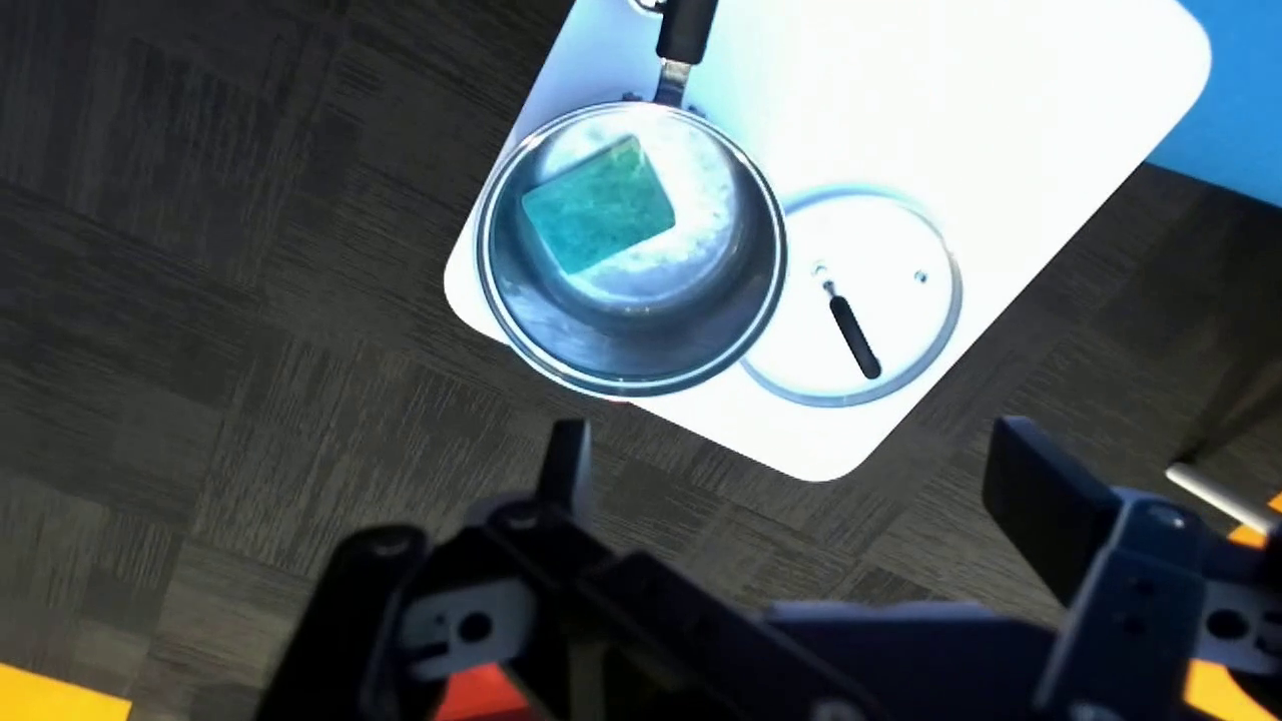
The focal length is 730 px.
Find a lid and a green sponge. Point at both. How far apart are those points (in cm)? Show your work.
Lid: at (856, 333), depth ≈ 46.9 cm
Green sponge: at (598, 208), depth ≈ 47.9 cm
Difference in the image plane ≈ 18.5 cm
Depth difference = 47.9 − 46.9 = 1.0 cm
Straight-line distance = √(difference in the image plane² + depth difference²) = √(18.5² + 1.0²) = 18.5 cm
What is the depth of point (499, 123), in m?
1.062
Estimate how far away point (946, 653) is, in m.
0.089
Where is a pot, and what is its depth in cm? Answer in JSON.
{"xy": [634, 256], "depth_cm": 51.6}
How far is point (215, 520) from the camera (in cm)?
142.4
